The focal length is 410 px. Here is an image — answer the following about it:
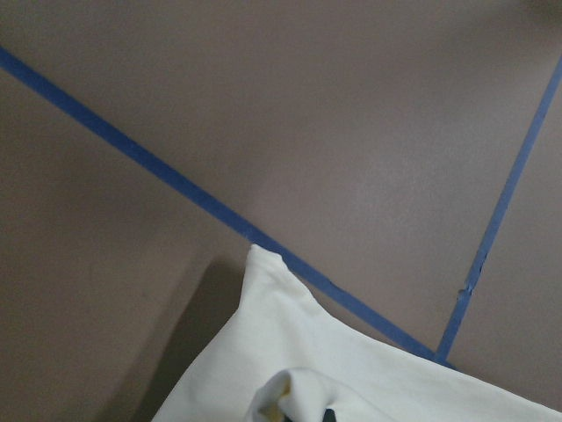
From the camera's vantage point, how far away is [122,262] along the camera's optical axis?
243 mm

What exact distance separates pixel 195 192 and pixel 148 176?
0.030 metres

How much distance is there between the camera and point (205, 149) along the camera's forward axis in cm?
26.9

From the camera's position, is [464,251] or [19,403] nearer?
[19,403]

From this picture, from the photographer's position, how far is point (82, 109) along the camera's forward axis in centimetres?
25.1

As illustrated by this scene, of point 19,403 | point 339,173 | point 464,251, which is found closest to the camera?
point 19,403

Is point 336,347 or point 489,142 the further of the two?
point 489,142

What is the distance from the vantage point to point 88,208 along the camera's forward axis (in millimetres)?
243

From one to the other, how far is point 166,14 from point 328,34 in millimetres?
119

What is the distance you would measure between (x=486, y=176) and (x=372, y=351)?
0.175 m

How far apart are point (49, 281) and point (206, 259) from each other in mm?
89

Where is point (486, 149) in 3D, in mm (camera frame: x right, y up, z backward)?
(170, 53, -339)

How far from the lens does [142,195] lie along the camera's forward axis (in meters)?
0.253

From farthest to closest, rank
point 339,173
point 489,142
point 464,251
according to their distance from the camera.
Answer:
point 489,142 > point 464,251 > point 339,173

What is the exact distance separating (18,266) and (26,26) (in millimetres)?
146

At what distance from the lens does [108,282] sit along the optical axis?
0.786 feet

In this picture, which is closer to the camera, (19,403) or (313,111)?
(19,403)

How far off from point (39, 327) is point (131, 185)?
0.308 feet

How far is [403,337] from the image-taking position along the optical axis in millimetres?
287

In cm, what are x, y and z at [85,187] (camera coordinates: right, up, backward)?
(-11.7, 1.5, -24.4)

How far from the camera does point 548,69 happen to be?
37.5 cm

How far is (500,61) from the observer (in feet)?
1.178

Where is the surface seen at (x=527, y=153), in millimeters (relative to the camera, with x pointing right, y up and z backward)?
(212, 52, -352)
